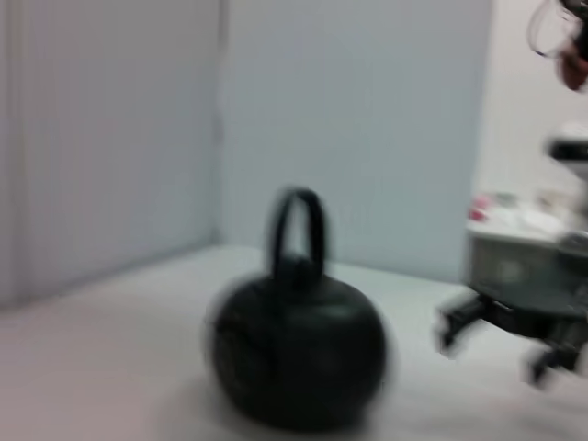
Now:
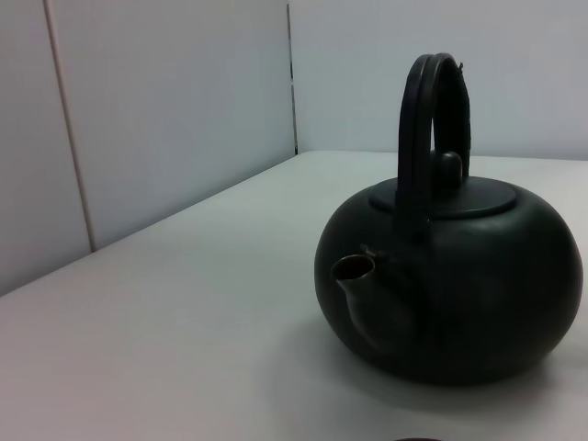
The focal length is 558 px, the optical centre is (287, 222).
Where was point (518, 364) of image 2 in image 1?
[340, 416]
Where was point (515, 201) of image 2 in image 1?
[347, 297]
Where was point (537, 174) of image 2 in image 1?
[407, 286]
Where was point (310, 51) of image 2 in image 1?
[237, 161]
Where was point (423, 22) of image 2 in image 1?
[330, 152]
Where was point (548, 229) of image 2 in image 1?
[368, 319]
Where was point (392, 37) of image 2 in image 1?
[305, 160]
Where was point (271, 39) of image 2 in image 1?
[204, 147]
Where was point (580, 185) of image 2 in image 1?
[437, 298]
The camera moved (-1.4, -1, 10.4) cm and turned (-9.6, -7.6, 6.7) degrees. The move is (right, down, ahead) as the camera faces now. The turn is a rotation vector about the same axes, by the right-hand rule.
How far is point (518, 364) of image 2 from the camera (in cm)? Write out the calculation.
Same point in image 1: (340, 416)
Lens distortion: small
Corrected for the turn = (340, 416) rotated by (9.6, 7.6, -6.7) degrees = (429, 308)
Parallax in x = 429 − 518 = -89 px
Pixels from centre = 429 − 287 = 142 px
Depth = (focal length × move right − pixels from centre × move ahead) / parallax = (558 × (-1.4) − 142 × 10.4) / (-89) = (-781.2 − 1476.8) / (-89) = -2258 / (-89) = 25.4 cm
